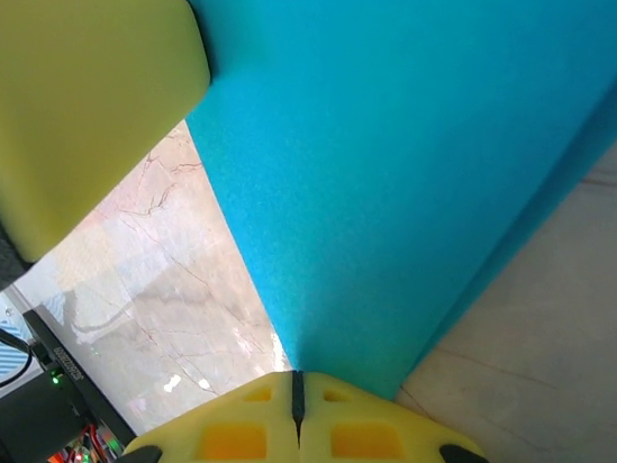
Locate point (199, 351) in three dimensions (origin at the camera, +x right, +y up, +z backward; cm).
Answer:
(-3.4, -3.7, -13.5)

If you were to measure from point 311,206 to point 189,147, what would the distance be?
0.033 meters

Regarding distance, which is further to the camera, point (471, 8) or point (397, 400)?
point (397, 400)

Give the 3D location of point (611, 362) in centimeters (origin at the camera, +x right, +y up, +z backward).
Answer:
(3.2, -1.4, -4.8)

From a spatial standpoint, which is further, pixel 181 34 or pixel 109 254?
pixel 109 254

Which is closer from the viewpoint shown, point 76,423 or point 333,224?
point 333,224

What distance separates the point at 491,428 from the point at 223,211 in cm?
6.0

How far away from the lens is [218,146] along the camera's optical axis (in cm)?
8.0

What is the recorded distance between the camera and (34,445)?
32.2cm

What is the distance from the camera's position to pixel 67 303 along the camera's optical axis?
0.262 meters

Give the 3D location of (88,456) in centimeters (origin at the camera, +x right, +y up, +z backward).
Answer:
(-18.7, -19.2, -36.6)

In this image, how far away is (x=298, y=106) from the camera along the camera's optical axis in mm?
62

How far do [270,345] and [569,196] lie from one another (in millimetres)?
73

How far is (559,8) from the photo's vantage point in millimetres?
37

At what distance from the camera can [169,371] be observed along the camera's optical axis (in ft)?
0.558

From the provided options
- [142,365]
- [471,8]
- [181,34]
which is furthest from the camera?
[142,365]

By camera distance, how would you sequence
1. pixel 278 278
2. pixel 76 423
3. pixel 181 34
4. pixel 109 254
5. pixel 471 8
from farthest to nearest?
pixel 76 423
pixel 109 254
pixel 278 278
pixel 181 34
pixel 471 8

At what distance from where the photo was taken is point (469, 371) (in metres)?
0.062

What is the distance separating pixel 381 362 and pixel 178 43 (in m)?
0.060

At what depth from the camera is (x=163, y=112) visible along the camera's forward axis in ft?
0.206

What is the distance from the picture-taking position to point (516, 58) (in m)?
0.041

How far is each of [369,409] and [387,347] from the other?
11 millimetres

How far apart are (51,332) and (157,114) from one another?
0.398 meters
